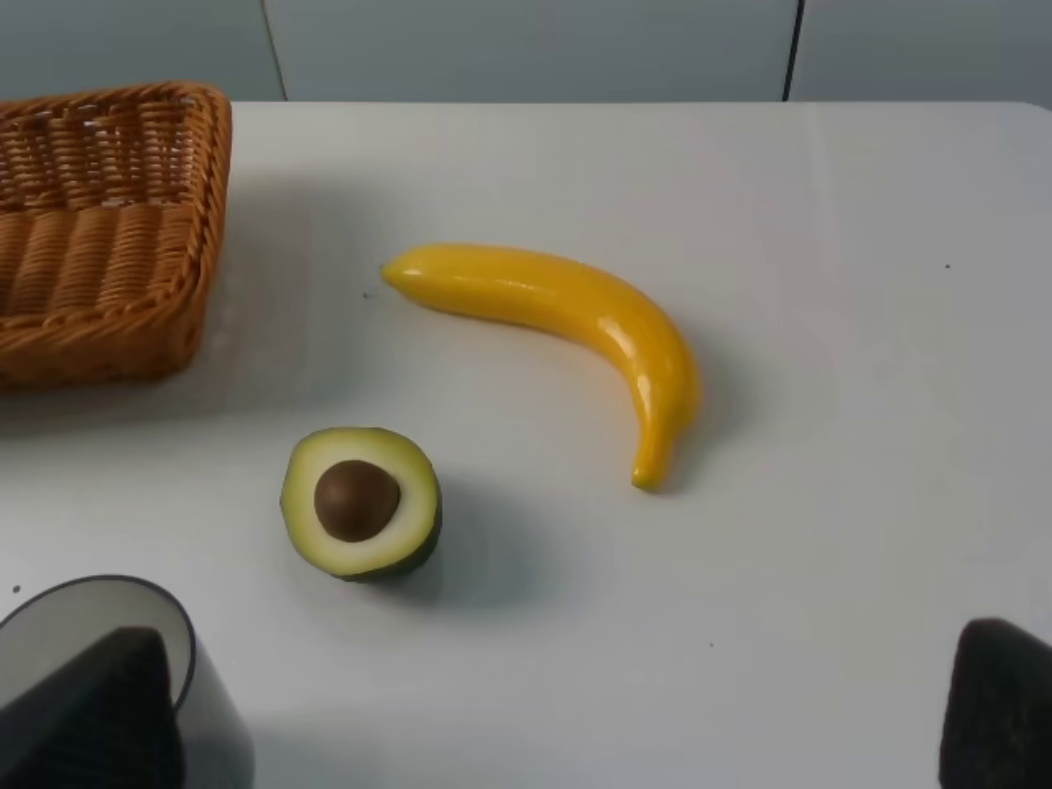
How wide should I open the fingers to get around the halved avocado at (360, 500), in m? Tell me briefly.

The halved avocado at (360, 500) is roughly 0.065 m across.

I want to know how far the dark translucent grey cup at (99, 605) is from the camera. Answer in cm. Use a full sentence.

Measured from the camera, the dark translucent grey cup at (99, 605) is 31.5 cm away.

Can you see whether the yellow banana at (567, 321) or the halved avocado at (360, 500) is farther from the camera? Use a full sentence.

Between the yellow banana at (567, 321) and the halved avocado at (360, 500), the one lying at greater depth is the yellow banana.

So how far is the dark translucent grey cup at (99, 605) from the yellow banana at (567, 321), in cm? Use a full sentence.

The dark translucent grey cup at (99, 605) and the yellow banana at (567, 321) sit about 26.3 cm from each other.

